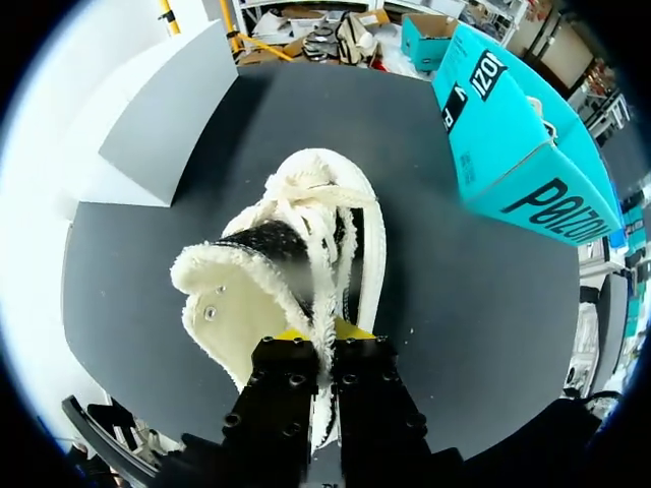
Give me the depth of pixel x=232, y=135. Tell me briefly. 26 centimetres.
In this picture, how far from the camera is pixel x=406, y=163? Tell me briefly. 25 centimetres from the camera.
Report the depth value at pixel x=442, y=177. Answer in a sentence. The camera is 25 centimetres from pixel x=442, y=177.
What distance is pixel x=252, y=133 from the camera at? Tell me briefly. Close to 26 centimetres.
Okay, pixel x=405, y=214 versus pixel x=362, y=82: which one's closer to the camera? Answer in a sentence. I'd say pixel x=405, y=214.
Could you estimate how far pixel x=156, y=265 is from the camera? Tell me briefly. Depth: 21 centimetres.
